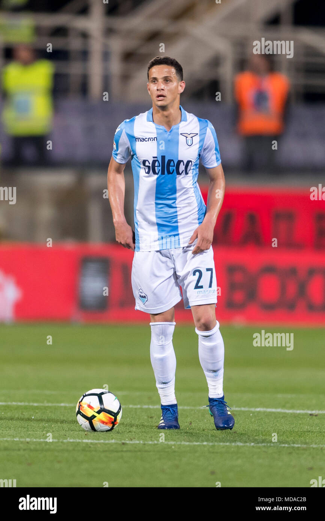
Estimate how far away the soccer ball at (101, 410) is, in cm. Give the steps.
Edge pixels: (75, 410), (121, 410)
True size ≈ 31.6 cm
Apparent size = 121 - 75 = 46 px
Focal length ≈ 870 px
Depth = focal length · true size / apparent size = 870 · 31.6 / 46 = 597.7 cm
